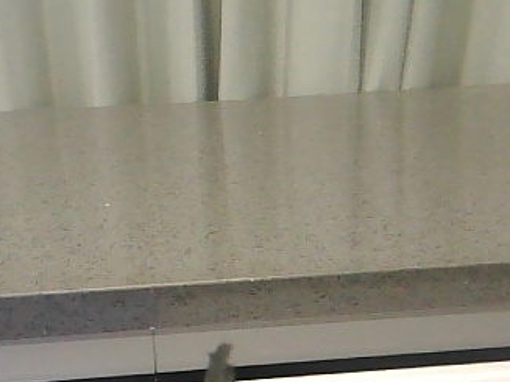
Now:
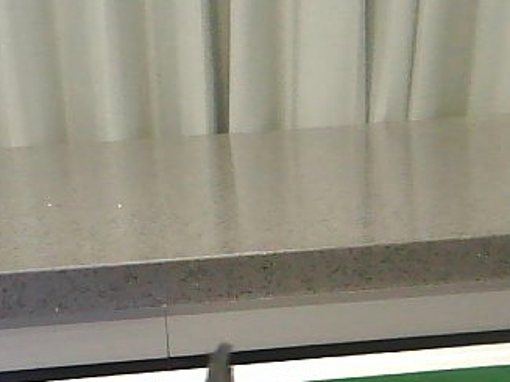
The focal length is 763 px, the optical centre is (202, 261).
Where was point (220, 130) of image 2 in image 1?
[210, 95]
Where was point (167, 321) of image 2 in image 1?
[155, 339]
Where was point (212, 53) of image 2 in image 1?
[204, 16]
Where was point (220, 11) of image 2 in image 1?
out of view
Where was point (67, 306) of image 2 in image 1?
[55, 328]
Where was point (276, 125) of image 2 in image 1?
[268, 91]
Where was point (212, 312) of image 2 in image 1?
[200, 333]
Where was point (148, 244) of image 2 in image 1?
[136, 261]
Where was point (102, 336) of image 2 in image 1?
[89, 354]
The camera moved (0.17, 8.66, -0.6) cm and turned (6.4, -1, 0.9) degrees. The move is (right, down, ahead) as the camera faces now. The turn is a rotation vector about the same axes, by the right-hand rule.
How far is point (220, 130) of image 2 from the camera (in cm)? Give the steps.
Same point in image 1: (210, 95)
Lens distortion: small
Corrected for the turn = (210, 95) rotated by (-6.4, 1, -0.9) degrees = (221, 182)
Shift in y = 182 - 130 = 52 px
Pixels from centre = 182 - 261 = -79 px
Depth = (focal length · move down - pixels from centre · move ahead) / shift = (763 · 8.66 - (-79) · (-0.6)) / 52 = (6607.58 - 47.4) / 52 = 6560.18 / 52 = 126.2 cm
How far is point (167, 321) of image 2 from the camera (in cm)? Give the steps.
Same point in image 1: (155, 339)
Lens distortion: small
Corrected for the turn = (155, 339) rotated by (-6.4, 1, -0.9) degrees = (170, 427)
Shift in y = 427 - 321 = 106 px
Pixels from centre = 427 - 261 = 166 px
Depth = (focal length · move down - pixels from centre · move ahead) / shift = (763 · 8.66 - 166 · (-0.6)) / 106 = (6607.58 - (-99.6)) / 106 = 6707.18 / 106 = 63.3 cm
